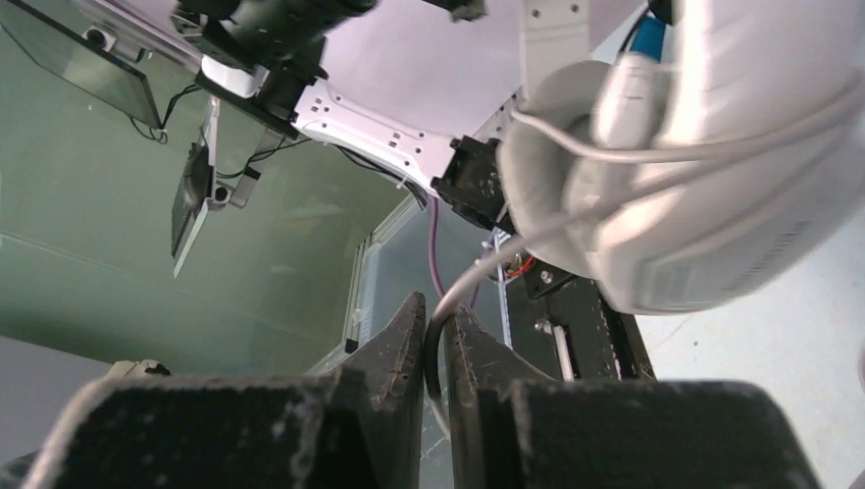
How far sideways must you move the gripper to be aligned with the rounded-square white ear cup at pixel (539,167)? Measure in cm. 5.4 right
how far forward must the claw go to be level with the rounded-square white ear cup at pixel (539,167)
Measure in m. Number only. 0.093
